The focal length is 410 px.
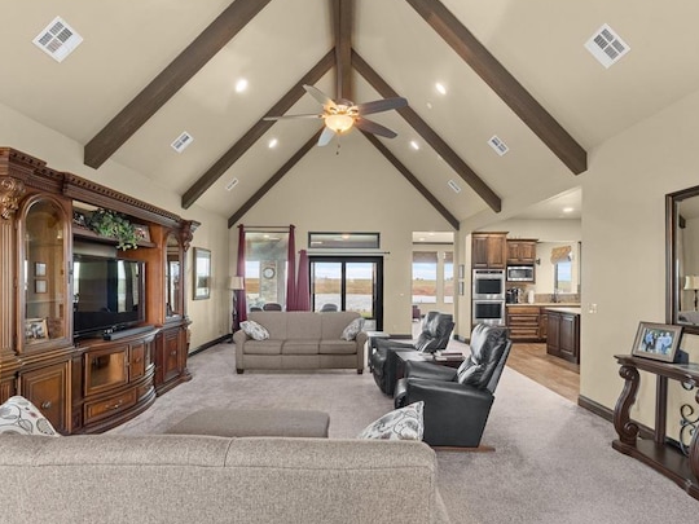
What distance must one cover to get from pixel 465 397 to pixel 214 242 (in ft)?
22.2

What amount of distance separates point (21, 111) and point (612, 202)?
18.7 feet

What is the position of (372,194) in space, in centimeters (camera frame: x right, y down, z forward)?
(53, -157, 948)

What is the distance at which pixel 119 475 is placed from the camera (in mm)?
1225

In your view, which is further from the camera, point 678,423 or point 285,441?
point 678,423

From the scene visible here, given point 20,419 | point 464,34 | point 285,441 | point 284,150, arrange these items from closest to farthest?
point 285,441 → point 20,419 → point 464,34 → point 284,150

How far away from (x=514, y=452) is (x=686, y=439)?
1359mm

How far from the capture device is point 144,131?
4843 mm

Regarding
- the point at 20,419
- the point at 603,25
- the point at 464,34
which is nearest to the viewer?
the point at 20,419

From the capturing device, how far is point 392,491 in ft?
3.96

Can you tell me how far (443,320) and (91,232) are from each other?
409cm

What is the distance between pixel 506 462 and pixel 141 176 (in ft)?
18.2

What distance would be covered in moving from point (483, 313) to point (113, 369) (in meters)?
7.18

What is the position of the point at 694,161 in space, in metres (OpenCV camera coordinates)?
(2.74, -0.80, 3.21)

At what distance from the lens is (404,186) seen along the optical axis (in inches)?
374

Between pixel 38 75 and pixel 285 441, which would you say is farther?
pixel 38 75

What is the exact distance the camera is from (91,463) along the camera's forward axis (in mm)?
1227

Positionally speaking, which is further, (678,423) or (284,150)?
(284,150)

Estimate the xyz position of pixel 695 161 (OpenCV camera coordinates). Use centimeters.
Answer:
(273, -80, 319)

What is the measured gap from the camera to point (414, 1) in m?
4.12

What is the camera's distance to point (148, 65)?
403cm

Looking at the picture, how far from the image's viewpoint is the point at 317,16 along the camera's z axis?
5.01 m

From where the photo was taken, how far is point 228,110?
5527 mm
